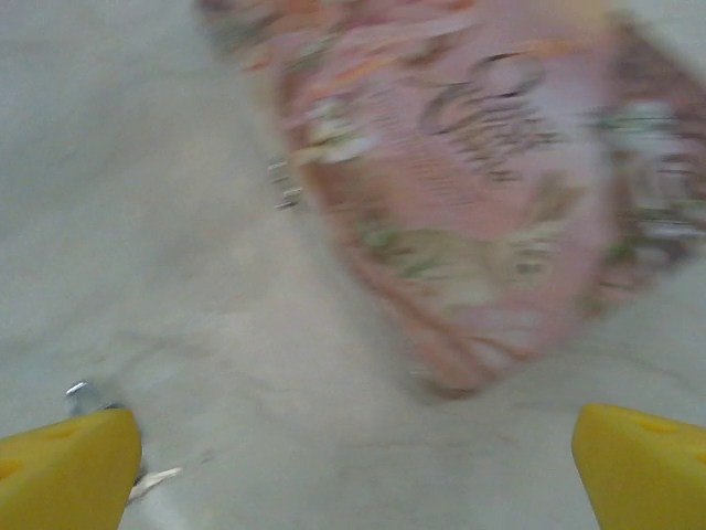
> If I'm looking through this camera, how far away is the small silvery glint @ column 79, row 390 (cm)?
25.2 centimeters.
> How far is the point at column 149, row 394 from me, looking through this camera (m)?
0.248 meters.
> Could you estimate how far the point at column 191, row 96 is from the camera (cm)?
32.4 centimeters.
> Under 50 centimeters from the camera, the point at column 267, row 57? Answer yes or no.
Yes.
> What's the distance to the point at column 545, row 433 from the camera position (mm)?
223 millimeters.
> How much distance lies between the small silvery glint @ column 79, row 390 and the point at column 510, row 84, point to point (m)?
0.285 meters.
